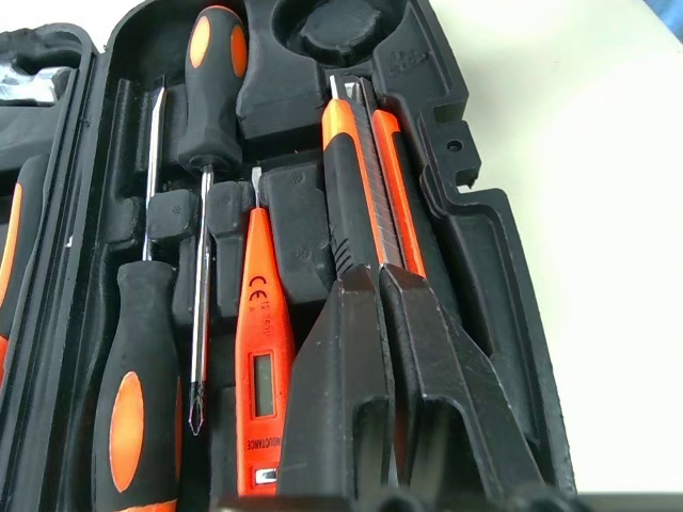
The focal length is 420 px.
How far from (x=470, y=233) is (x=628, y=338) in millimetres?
60

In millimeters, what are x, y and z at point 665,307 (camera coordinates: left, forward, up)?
(-102, 131, -15)

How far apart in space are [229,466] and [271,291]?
5.1cm

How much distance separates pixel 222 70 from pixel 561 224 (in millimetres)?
146

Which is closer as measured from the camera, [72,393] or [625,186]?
[72,393]

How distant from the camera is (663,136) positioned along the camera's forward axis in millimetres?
156

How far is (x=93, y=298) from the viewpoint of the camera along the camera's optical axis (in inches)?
5.55

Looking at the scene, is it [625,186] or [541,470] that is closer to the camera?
[541,470]

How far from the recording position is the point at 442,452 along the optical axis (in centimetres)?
6.0

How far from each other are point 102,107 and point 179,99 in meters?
0.031

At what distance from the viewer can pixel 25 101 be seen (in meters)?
0.198

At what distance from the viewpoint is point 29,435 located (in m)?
0.121

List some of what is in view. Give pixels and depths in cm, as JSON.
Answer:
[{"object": "orange tester screwdriver", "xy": [263, 352], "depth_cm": 12.4}, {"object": "orange-black utility knife", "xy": [369, 176], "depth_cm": 13.5}]

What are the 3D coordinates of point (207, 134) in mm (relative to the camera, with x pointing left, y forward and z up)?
(50, 157, 46)

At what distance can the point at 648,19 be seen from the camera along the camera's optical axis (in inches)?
7.06

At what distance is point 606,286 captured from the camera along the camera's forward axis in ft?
0.450

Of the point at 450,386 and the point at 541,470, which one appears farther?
the point at 541,470

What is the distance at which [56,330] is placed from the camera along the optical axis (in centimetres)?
13.5
